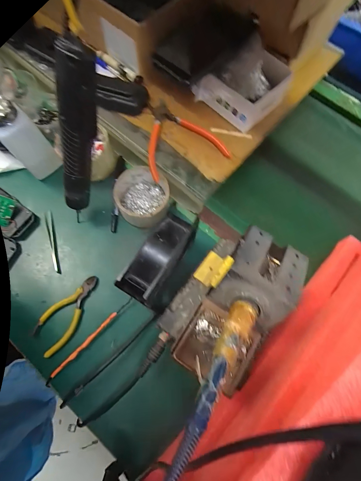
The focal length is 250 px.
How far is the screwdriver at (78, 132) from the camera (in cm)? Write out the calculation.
Edges: (73, 35), (79, 212)
Actual size parallel to the image plane: about 20.9 cm
Apparent size = sqrt((79 - 73)^2 + (212 - 35)^2) = 177 px
Depth = focal length * actual size / apparent size = 250 * 20.9 / 177 = 29.5 cm
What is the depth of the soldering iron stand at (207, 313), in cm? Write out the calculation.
Edges: (289, 245), (198, 377)
Actual size parallel to the image plane: about 16.5 cm
Apparent size = sqrt((289 - 198)^2 + (377 - 245)^2) = 160 px
Depth = focal length * actual size / apparent size = 250 * 16.5 / 160 = 25.8 cm
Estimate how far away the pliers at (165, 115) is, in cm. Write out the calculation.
Edges: (147, 154), (230, 154)
Actual size parallel to the image plane: about 13.0 cm
Apparent size = 230 - 147 = 83 px
Depth = focal length * actual size / apparent size = 250 * 13.0 / 83 = 39.2 cm
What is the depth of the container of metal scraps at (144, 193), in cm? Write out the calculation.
Edges: (142, 165), (142, 228)
Actual size parallel to the image plane: about 9.9 cm
Apparent size = 228 - 165 = 63 px
Depth = focal length * actual size / apparent size = 250 * 9.9 / 63 = 39.3 cm
